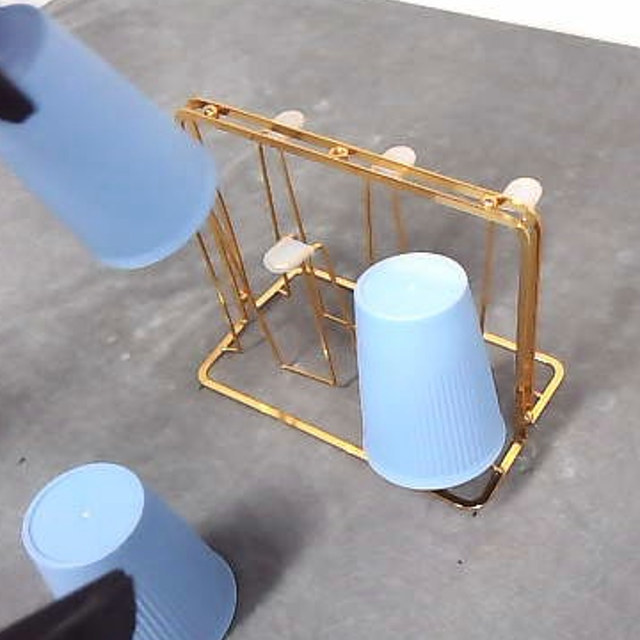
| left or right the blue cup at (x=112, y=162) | left |
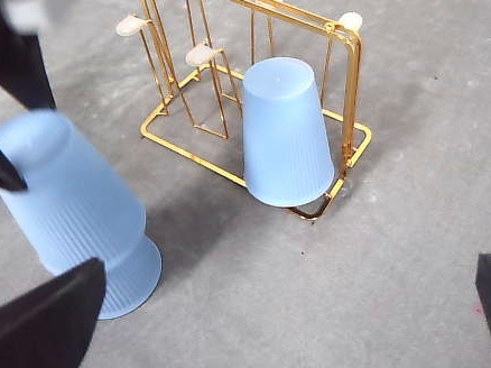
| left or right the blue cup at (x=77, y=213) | left |
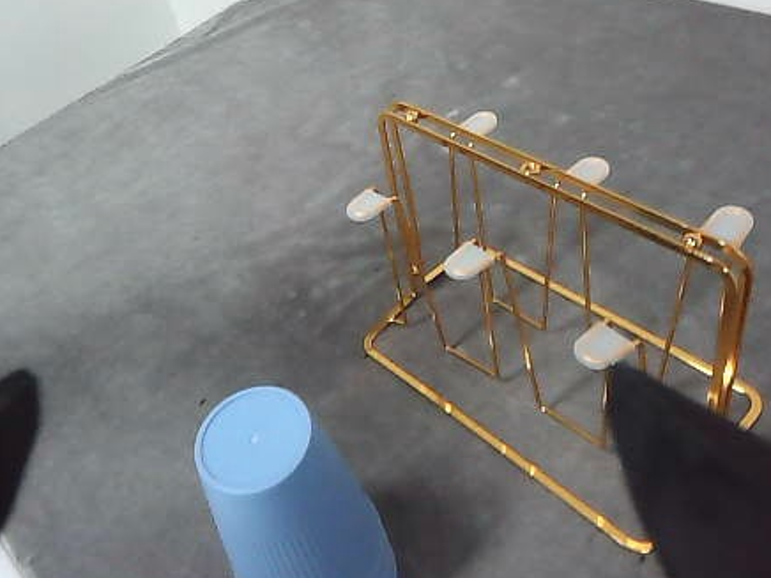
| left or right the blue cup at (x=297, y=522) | left |
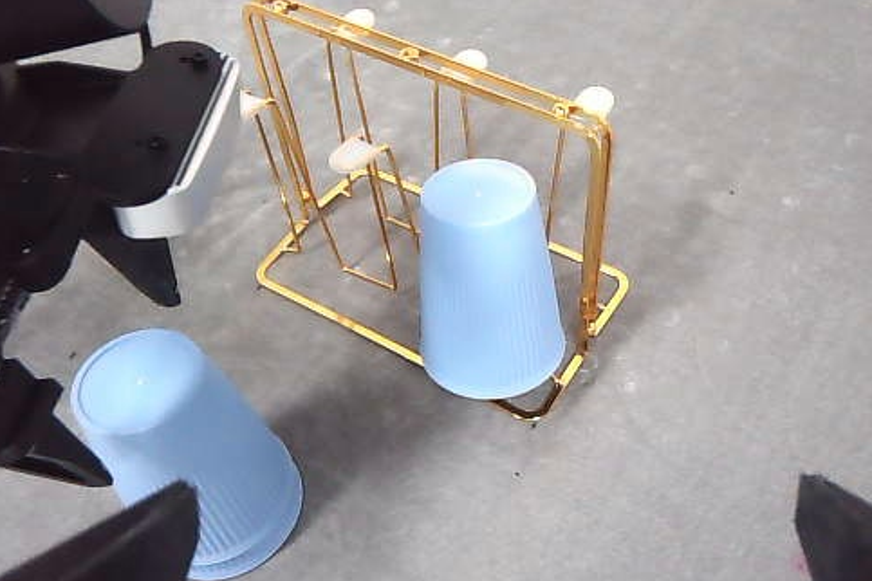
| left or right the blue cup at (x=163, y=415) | left |
